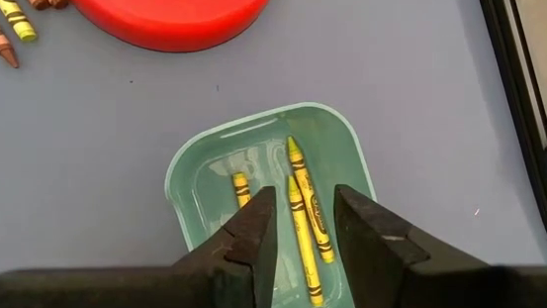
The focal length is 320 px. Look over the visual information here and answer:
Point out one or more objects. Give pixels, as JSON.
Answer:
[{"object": "teal tray", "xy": [188, 176]}]

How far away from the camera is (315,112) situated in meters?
0.17

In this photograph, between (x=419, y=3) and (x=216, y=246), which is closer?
(x=216, y=246)

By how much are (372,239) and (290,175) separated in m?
0.15

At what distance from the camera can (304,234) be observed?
217mm

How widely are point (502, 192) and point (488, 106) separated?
0.248 ft

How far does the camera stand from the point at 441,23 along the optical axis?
0.27 meters

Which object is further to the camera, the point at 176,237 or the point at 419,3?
the point at 419,3

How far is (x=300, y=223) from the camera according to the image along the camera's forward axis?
8.51 inches

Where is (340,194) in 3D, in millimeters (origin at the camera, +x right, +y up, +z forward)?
(20, -12, 97)

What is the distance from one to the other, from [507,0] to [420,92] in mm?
111

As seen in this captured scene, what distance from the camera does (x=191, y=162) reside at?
201 mm

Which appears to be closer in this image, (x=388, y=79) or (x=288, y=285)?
(x=288, y=285)

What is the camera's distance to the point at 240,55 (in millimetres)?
219

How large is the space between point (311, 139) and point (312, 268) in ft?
0.29

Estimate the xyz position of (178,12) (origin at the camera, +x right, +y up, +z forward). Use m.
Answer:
(-0.054, 0.081, 0.183)

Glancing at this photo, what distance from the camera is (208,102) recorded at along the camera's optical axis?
212 mm

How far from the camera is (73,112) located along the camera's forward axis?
19.0cm
